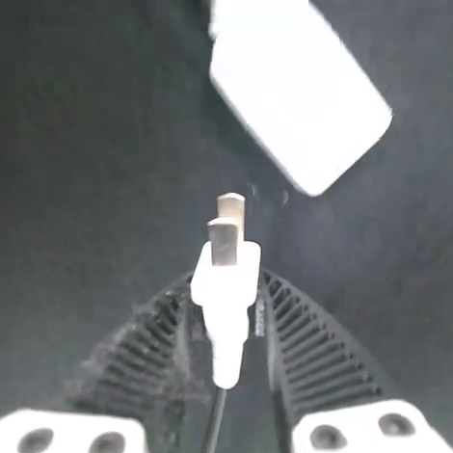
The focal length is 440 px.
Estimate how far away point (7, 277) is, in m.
0.137
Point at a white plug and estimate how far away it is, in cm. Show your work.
Position in the image: (225, 281)
Edges: (191, 283), (256, 297)
Size in the image = √((256 - 191)² + (297 - 283)²) = 66 px
True size ≈ 1.8 cm
Depth = focal length × true size / size in the image = 440 × 1.8 / 66 = 12.0 cm
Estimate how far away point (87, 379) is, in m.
0.085
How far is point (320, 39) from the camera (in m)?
0.119
